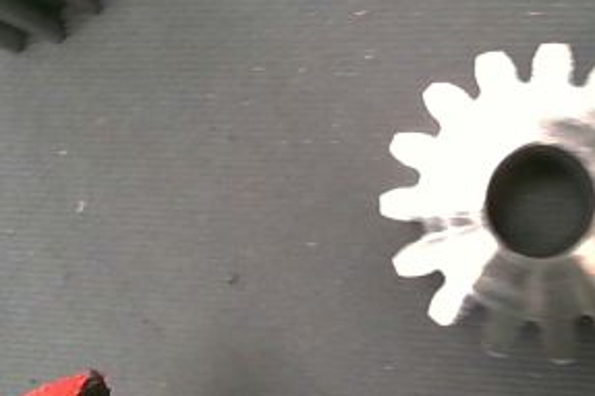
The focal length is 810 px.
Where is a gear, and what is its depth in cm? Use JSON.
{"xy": [579, 121], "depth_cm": 10.3}
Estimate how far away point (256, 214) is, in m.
0.134
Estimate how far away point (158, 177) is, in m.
0.136
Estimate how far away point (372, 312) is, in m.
0.130
